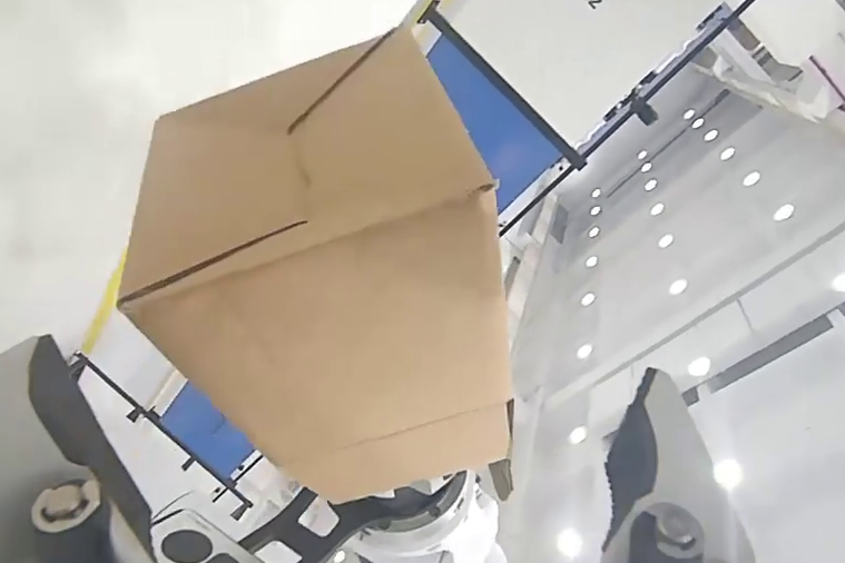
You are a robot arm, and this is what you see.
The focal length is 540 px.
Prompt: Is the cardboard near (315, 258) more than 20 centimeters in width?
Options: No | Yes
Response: No

